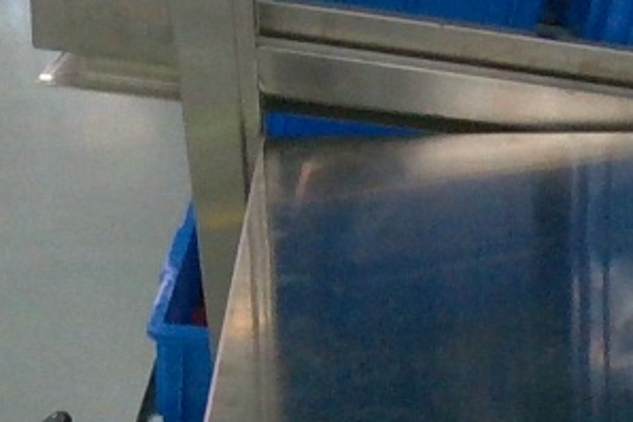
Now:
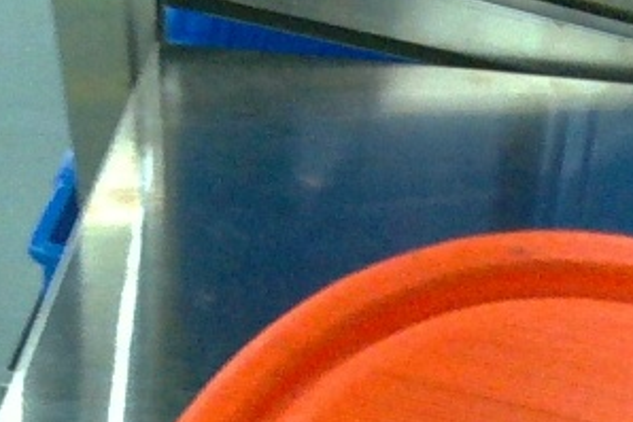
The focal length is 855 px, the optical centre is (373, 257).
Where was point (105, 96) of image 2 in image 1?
[223, 183]
